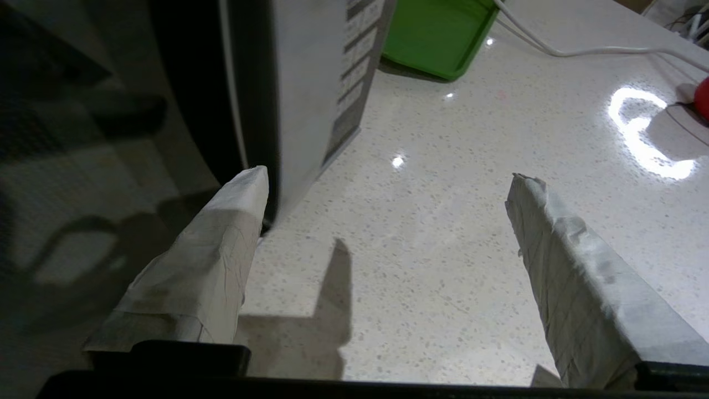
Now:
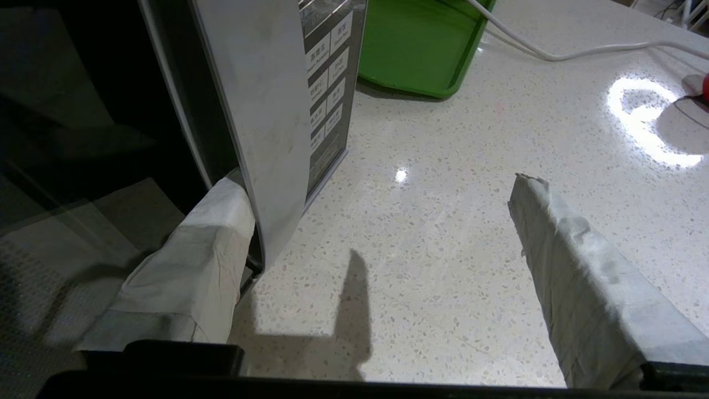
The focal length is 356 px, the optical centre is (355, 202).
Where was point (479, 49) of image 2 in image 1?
[489, 37]
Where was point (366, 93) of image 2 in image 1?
[379, 68]
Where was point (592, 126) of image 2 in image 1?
[586, 121]
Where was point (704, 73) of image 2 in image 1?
[697, 83]
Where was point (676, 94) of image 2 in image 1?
[668, 100]
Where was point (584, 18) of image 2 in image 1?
[592, 18]
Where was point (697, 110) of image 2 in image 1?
[686, 116]
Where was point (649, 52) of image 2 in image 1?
[649, 58]
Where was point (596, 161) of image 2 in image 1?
[586, 154]
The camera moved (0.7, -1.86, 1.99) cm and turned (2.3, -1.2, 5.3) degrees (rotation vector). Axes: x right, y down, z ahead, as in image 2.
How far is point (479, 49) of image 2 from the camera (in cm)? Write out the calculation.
In image 1: (489, 37)
Lens distortion: small
With the camera's turn undone = (489, 37) rotated by (-2.3, 1.2, -5.3) degrees = (480, 41)
Disparity in y = 41 − 49 = -8 px, too small to triangulate
Depth ≈ 41.6 cm
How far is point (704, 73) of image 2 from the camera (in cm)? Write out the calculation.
In image 1: (697, 83)
Lens distortion: too large to triangulate
Depth ≈ 45.2 cm
